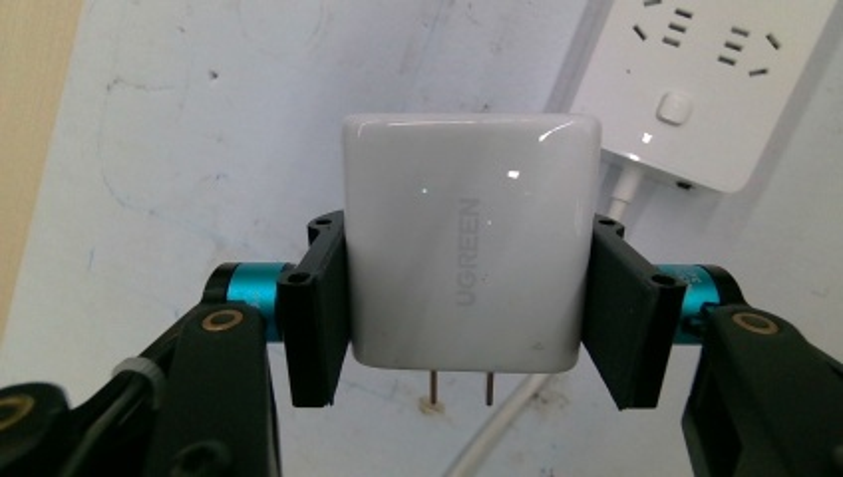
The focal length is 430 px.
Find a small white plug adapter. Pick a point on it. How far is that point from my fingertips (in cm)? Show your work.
Where the fingertips would meet: pixel (458, 267), depth ≈ 11.4 cm
Small white plug adapter: pixel (472, 185), depth ≈ 8.8 cm
Ahead = object depth - fingertip depth = 8.8 - 11.4 = -2.6 cm
Right of the fingertips ≈ 0.1 cm
Down from the fingertips ≈ -1.8 cm
Straight-line distance = √(ahead² + right² + down²) = √((-2.6)² + 0.1² + (-1.8)²) = 3.2 cm
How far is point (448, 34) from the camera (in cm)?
23.0
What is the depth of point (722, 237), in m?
0.223
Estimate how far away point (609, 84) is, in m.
0.195
